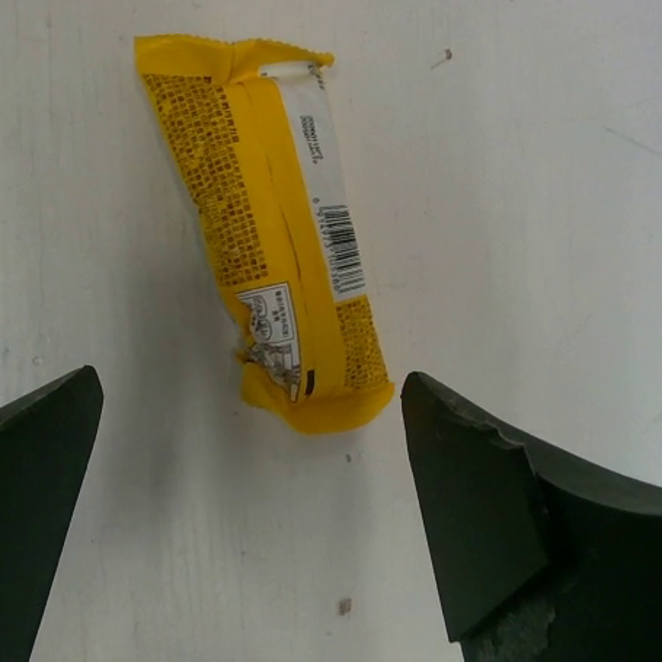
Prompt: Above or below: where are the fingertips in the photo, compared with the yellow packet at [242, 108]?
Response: below

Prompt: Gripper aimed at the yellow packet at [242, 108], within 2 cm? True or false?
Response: false

